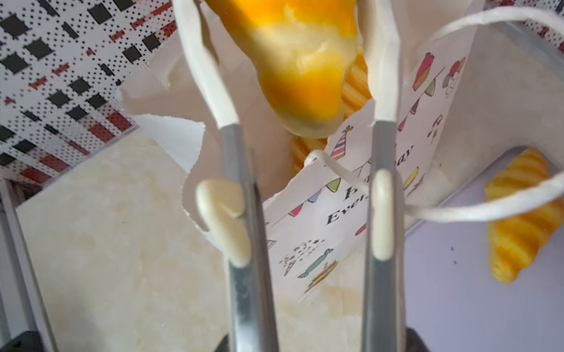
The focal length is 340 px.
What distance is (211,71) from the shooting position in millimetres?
110

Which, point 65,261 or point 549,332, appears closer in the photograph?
point 549,332

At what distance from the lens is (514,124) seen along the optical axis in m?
0.423

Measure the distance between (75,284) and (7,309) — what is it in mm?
82

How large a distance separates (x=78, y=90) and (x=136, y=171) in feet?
0.425

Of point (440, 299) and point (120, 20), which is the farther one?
point (120, 20)

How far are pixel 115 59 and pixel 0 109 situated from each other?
14.4cm

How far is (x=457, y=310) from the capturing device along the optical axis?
35.7 centimetres

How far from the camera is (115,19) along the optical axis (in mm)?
458

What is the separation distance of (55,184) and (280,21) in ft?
1.699

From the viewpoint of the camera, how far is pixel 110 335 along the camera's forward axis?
0.425 meters

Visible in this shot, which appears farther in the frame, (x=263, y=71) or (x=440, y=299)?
(x=440, y=299)

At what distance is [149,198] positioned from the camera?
0.485 m

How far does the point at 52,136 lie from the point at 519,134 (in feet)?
2.125

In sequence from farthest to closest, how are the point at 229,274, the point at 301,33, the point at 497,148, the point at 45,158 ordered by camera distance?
the point at 45,158, the point at 497,148, the point at 301,33, the point at 229,274

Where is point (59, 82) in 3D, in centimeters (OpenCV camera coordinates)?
(-28.7, -11.5, 47.6)

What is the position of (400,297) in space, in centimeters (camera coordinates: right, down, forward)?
(3.0, 2.8, 8.4)

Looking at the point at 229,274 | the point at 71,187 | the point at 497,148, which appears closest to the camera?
the point at 229,274

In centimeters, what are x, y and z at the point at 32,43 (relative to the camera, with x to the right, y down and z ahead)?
(-28.8, -14.5, 42.8)

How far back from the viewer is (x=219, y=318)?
40.8cm

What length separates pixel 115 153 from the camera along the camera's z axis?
52.4 cm

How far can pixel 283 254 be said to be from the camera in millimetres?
276

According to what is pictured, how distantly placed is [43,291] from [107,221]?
0.103m
